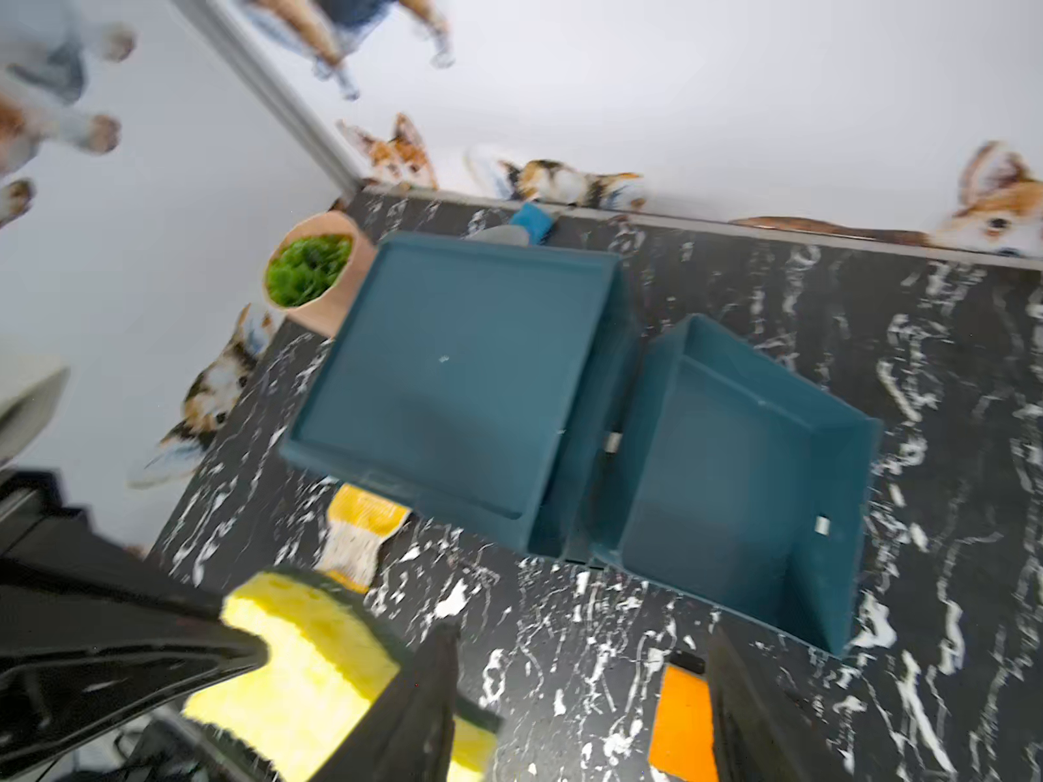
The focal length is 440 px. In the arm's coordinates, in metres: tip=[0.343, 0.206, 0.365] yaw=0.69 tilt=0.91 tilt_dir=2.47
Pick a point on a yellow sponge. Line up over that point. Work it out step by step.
Yellow sponge: pixel (291, 707)
Where the gripper would land: (684, 618)
Offset right in the image ≈ -0.118 m
Offset up in the image ≈ -0.024 m
Image right, in the arm's axes = (cos(yaw), sin(yaw)) = (cos(0.69), sin(0.69)) = (0.771, 0.637)
Image up, in the arm's axes = (-sin(yaw), cos(yaw)) = (-0.637, 0.771)
Move = offset right · image right + offset up · image up = -0.118 · (0.771, 0.637) + (-0.024) · (-0.637, 0.771) = (-0.076, -0.094) m
Goal = tip + move = (0.343, 0.206) + (-0.076, -0.094) = (0.267, 0.112) m
Length of the move = √((-0.076)² + (-0.094)²) = 0.121 m
Lined up already (within 0.02 m)? 0.121 ≥ 0.02, so no
